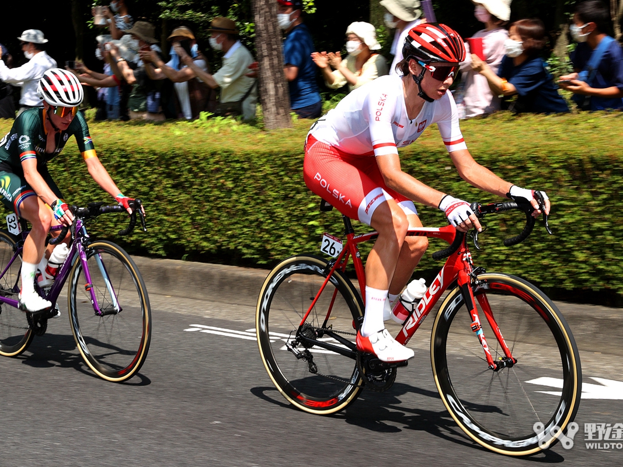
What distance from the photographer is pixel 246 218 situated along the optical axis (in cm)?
789

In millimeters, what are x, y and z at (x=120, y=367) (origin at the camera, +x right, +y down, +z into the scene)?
(-1312, 921, 5367)

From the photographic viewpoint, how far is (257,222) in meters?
7.83

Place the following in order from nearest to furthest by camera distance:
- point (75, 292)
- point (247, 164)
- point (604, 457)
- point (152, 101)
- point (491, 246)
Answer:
point (604, 457), point (75, 292), point (491, 246), point (247, 164), point (152, 101)

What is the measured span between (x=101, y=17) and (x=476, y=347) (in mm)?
9724

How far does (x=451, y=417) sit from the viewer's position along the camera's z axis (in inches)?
178

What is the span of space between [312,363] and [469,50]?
468 centimetres

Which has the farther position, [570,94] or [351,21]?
[351,21]

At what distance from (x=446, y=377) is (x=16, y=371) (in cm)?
322

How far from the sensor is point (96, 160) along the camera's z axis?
18.4ft

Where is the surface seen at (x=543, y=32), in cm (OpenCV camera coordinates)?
(232, -201, 780)

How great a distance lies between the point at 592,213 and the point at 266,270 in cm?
328

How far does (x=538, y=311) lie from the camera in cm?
379

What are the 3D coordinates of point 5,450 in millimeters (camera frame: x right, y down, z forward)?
(-1620, 1148, 4137)

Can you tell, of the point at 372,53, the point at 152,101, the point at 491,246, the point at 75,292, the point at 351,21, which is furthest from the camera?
the point at 351,21

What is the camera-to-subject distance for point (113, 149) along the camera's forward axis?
8857mm

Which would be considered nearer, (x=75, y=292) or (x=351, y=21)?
(x=75, y=292)

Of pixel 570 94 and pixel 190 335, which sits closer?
pixel 190 335

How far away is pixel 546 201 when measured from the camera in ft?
12.3

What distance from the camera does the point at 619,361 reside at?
5658mm

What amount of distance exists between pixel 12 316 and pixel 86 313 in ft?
3.00

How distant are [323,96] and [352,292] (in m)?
9.69

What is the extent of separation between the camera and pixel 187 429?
174 inches
